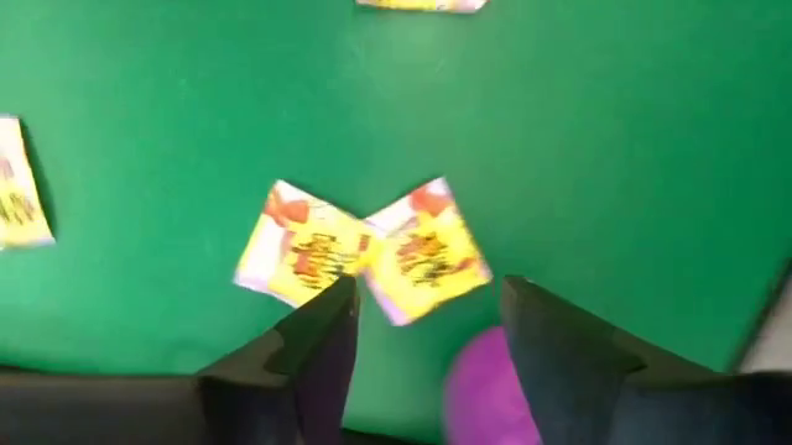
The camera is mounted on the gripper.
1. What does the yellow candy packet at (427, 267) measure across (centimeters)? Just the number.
8.1
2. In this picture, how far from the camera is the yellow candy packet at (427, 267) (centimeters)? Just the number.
28.4
